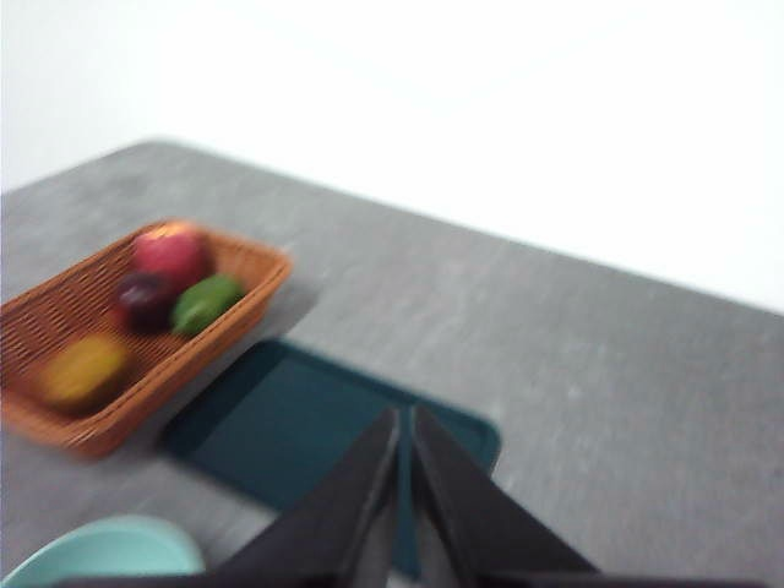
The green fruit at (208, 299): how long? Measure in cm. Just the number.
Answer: 7
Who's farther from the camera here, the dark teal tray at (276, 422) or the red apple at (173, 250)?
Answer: red apple
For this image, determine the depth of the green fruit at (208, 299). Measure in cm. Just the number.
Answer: 55
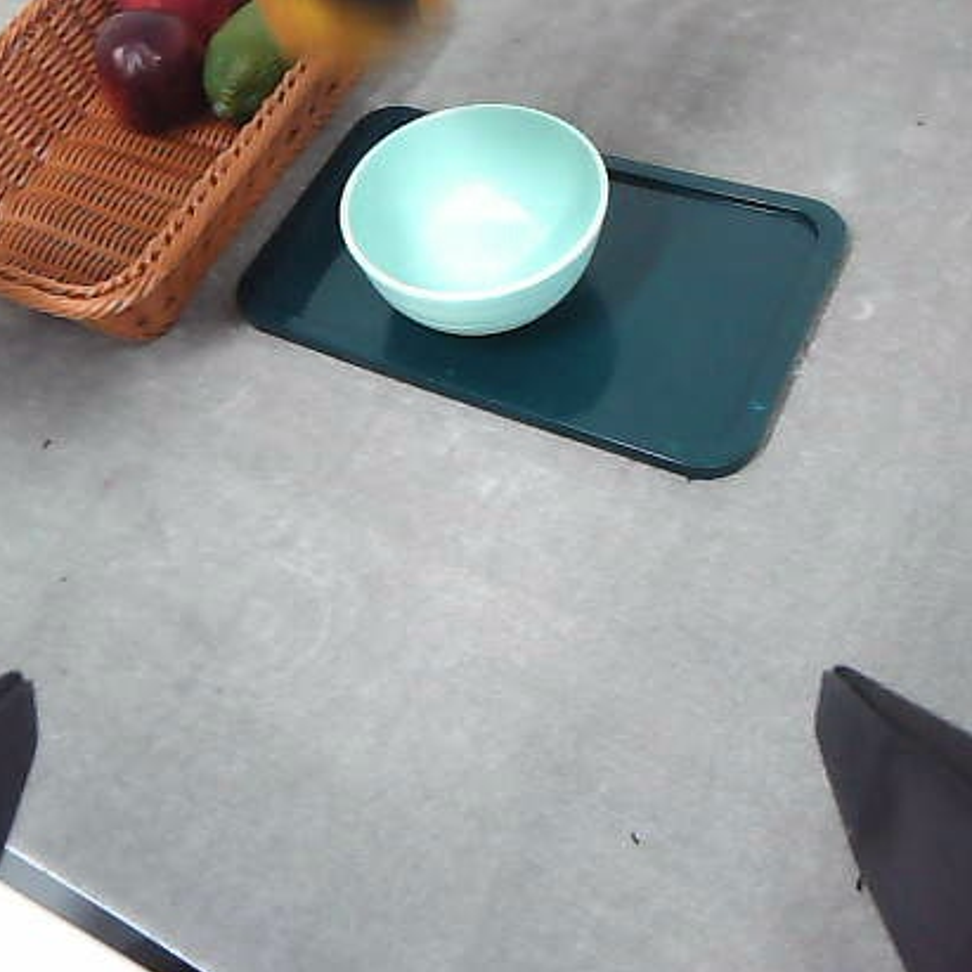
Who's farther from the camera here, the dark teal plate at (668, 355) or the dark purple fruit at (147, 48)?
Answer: dark purple fruit
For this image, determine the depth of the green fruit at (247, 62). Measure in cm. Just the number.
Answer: 56
